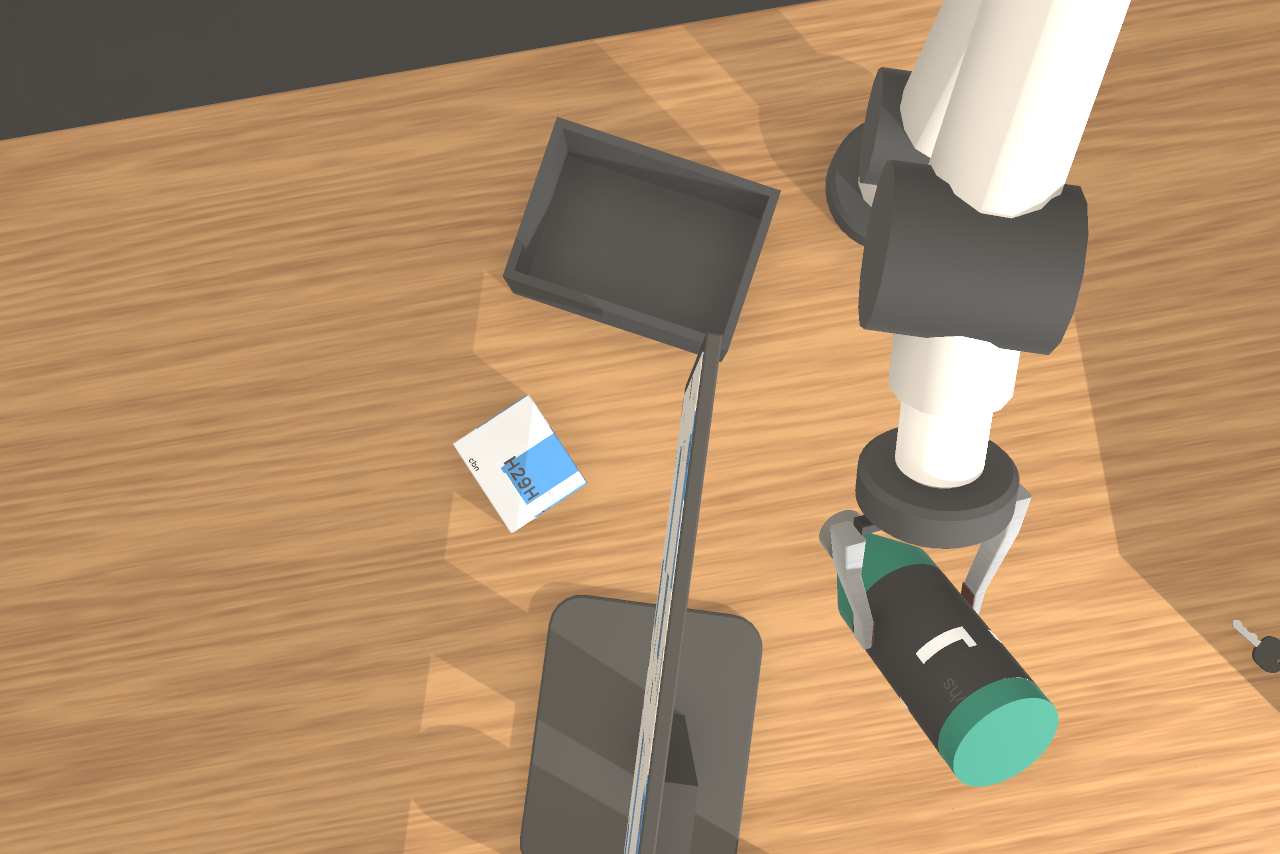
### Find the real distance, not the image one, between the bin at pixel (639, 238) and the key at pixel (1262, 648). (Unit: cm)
59.2 cm

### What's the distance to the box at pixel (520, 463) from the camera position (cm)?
109.3 cm

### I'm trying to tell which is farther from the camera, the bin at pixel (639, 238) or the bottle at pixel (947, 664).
the bin

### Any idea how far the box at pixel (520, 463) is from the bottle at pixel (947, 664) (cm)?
45.6 cm

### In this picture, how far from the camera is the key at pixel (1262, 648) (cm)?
110.8 cm

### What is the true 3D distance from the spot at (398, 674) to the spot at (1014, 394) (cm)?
54.0 cm

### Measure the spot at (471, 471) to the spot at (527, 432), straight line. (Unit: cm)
5.3 cm

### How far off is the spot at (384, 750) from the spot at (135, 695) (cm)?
20.3 cm

